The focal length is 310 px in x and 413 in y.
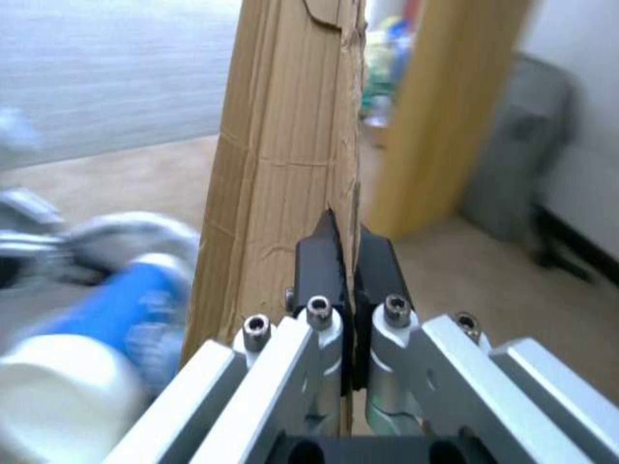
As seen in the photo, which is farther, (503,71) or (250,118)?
(503,71)

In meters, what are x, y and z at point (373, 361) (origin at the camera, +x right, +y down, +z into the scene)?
(0.019, 0.030, 0.095)

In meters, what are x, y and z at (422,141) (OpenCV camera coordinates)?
(0.244, -0.146, 0.676)

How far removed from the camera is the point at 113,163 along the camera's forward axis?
0.916 m

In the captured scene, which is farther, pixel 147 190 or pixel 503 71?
pixel 147 190

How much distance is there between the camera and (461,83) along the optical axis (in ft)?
2.119

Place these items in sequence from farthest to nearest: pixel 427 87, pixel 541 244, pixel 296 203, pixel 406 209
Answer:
pixel 541 244
pixel 406 209
pixel 427 87
pixel 296 203

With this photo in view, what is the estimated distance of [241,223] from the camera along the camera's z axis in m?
0.169

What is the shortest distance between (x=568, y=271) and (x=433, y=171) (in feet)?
1.688

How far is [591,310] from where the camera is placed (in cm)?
80.6

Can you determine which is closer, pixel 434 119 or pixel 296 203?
pixel 296 203

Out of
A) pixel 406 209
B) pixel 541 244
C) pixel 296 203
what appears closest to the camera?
pixel 296 203

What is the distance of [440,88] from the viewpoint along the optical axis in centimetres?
62.1

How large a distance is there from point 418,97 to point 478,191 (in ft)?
1.564

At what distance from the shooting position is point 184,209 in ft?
2.746

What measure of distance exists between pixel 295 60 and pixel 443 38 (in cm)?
50.3

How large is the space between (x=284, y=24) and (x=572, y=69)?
3.436 feet

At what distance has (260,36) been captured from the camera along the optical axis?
7.27 inches

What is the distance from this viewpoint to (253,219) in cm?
16.9

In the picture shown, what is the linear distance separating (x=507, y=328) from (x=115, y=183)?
105.6 centimetres

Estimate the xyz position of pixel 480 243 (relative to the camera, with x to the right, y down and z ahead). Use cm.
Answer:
(50.7, 2.9, 92.3)

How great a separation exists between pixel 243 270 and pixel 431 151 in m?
0.639

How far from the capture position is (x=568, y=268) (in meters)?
0.895
